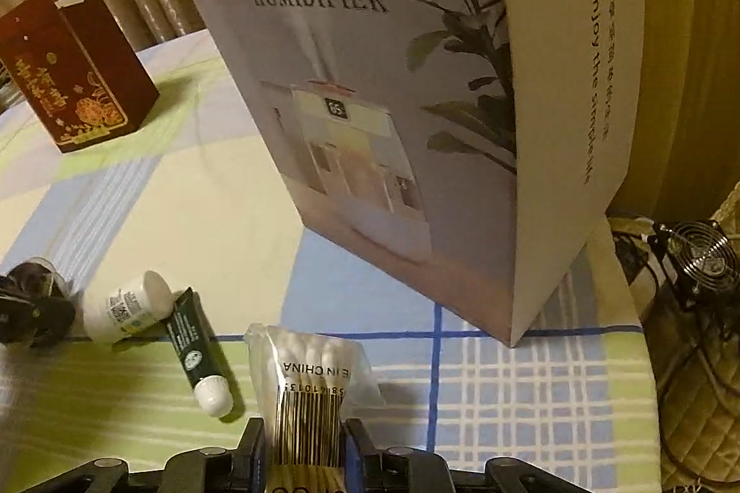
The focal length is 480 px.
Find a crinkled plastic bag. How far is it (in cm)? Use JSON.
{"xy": [307, 379], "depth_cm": 12.7}
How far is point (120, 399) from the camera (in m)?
0.239
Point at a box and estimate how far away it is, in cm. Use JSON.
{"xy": [66, 53], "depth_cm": 33.9}
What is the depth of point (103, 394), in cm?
24.5
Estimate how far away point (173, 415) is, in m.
0.222
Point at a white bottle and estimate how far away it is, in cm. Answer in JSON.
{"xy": [140, 304], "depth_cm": 23.9}
